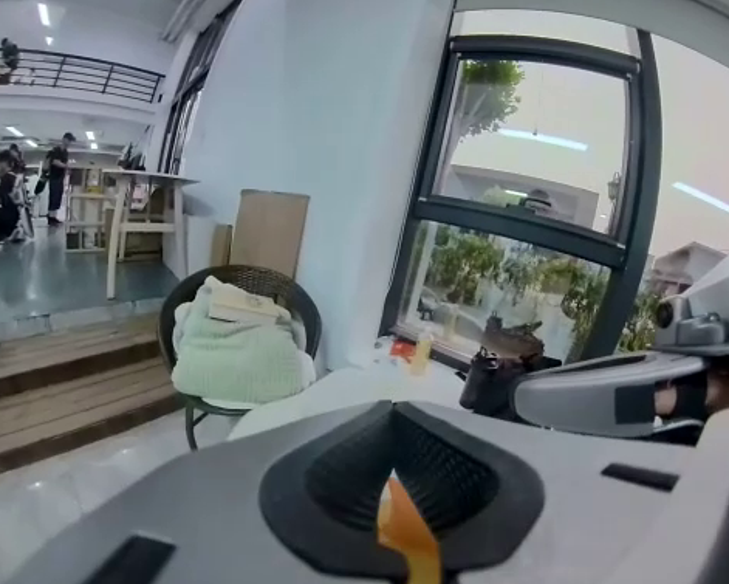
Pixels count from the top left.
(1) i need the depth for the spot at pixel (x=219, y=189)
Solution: 150.2 centimeters.
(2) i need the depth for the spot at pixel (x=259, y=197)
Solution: 118.1 centimeters.
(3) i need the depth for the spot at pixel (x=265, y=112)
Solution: 113.8 centimeters.
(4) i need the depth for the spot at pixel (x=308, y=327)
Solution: 87.3 centimeters.
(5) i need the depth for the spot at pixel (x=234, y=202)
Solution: 137.1 centimeters.
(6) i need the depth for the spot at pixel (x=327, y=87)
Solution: 85.8 centimeters.
